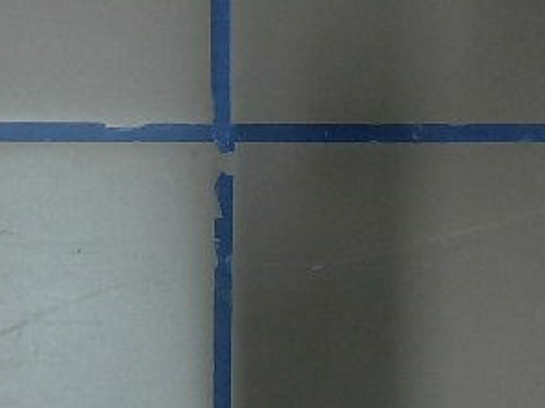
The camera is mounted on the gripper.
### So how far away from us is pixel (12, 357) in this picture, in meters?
0.470 m

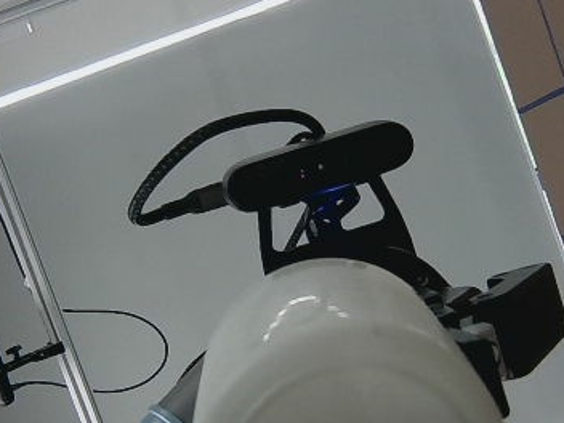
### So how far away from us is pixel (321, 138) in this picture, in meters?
0.338 m

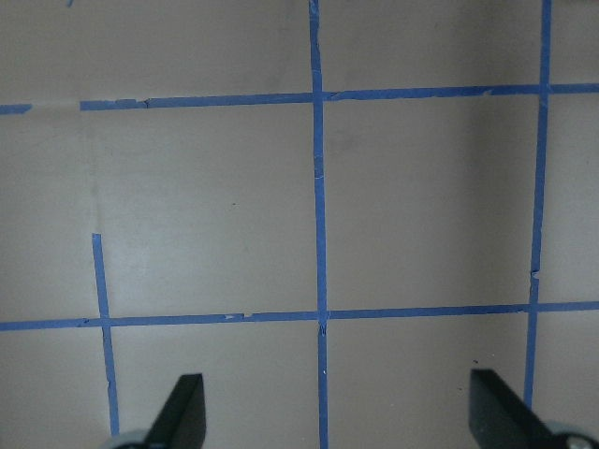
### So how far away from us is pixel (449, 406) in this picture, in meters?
0.514 m

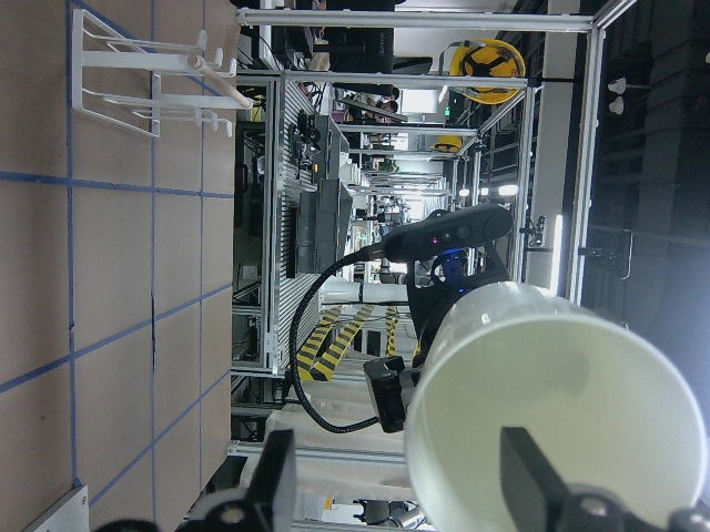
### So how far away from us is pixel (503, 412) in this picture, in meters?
0.262 m

